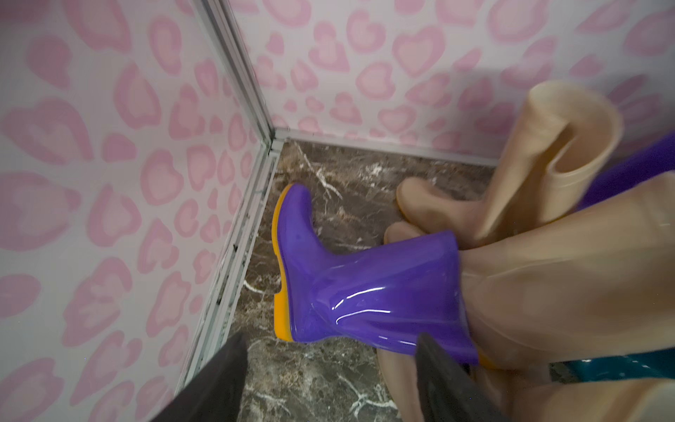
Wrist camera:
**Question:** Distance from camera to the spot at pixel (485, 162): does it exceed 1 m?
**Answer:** No.

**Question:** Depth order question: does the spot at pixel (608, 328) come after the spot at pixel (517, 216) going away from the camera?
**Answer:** No.

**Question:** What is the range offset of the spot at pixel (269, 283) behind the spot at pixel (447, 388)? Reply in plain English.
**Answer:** My estimate is 0.359 m.

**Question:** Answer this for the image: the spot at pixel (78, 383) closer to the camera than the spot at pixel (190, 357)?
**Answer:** Yes.

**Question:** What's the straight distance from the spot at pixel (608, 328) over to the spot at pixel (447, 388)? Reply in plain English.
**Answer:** 0.263 m or so.

